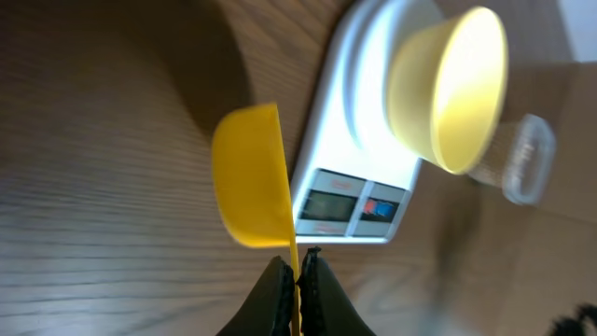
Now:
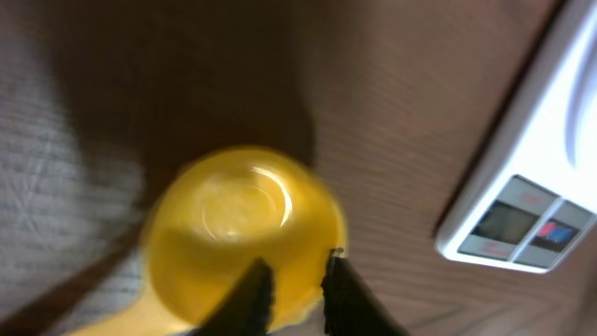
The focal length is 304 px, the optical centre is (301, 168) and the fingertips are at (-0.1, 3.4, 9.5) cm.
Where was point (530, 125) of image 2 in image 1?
[319, 130]
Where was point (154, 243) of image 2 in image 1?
out of view
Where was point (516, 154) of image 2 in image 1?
[316, 151]
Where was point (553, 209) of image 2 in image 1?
[368, 190]
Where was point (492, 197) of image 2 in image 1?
[306, 187]
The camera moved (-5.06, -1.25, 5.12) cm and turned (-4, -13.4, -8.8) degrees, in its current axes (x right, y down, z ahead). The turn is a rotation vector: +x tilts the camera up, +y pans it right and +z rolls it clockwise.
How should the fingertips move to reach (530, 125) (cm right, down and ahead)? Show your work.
In image 1: (319, 130)
Lens distortion: small
Without the rotation = (319, 130) rotated by (4, 13.4, 8.8) degrees = (401, 115)
Parallax in x = 401 − 530 = -129 px
Pixels from centre = 401 − 301 = 100 px
Depth = (focal length × move right − pixels from centre × move ahead) / parallax = (304 × (-5.06) − 100 × 5.12) / (-129) = (-1538.24 − 512) / (-129) = -2050.24 / (-129) = 15.9 cm
Right of the camera ≈ 12.2 cm
Down from the camera ≈ -2.3 cm
From the fingertips = (right, down, depth) − fingertips = (12.2, -2.3, 15.9) − (-0.1, 3.4, 9.5) = (12.3, -5.7, 6.4) cm
If I closed now, would that point be between the fingertips? no
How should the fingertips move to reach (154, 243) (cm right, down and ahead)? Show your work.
In image 1: out of view, so can't triangulate
Depth by eye ≈ 10.4 cm
Right of the camera = (x − centre x) × depth / focal length = (154 − 301) × 10.4 / 304 = -5.0 cm
Down from the camera = (y − centre y) × depth / focal length = (243 − 168) × 10.4 / 304 = 2.6 cm
From the fingertips = (right, down, depth) − fingertips = (-5.0, 2.6, 10.4) − (-0.1, 3.4, 9.5) = (-4.9, -0.8, 0.9) cm
If I closed now, would that point be between the fingertips? maybe
